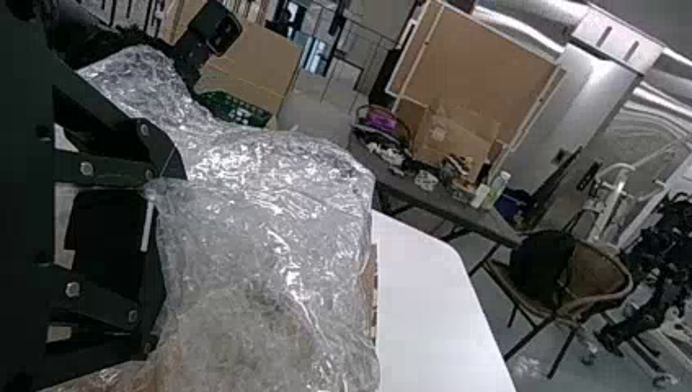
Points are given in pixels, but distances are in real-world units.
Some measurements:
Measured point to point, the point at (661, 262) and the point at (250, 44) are eleven feet apart.
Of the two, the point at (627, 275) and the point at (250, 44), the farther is the point at (250, 44).
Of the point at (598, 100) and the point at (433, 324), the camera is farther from the point at (598, 100).
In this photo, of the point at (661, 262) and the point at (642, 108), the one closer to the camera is the point at (661, 262).
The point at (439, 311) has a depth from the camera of two feet.
